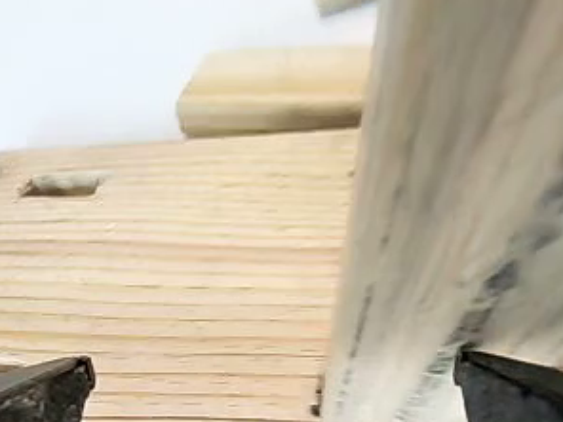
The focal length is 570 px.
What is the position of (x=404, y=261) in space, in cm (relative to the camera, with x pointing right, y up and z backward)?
(1.8, -0.7, -8.3)

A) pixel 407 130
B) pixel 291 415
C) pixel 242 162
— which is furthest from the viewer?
pixel 242 162

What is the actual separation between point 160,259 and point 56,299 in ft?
0.119

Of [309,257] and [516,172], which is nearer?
[516,172]

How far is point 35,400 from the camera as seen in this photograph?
7.5 cm

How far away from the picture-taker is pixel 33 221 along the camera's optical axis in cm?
21.2

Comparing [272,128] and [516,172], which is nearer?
[516,172]

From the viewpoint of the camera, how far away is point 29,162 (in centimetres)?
23.9

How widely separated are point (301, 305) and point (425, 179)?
0.328ft

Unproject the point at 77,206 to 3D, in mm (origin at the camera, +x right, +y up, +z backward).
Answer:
(-76, 2, -216)

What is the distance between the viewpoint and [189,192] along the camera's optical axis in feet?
0.698

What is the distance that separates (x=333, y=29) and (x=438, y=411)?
0.786 ft

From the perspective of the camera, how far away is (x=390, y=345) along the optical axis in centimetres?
10.0

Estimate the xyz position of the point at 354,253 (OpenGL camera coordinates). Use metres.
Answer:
(0.011, -0.006, -0.086)

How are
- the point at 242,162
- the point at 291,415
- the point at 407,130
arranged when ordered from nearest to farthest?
the point at 407,130, the point at 291,415, the point at 242,162

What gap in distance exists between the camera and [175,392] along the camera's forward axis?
150 millimetres

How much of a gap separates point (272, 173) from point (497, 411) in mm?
148

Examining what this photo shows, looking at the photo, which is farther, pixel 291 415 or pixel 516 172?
pixel 291 415

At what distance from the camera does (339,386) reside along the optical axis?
117 millimetres

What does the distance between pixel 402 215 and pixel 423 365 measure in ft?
0.130

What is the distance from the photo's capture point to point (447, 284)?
86 millimetres

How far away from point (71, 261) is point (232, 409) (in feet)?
0.278

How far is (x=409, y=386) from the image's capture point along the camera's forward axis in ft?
0.364
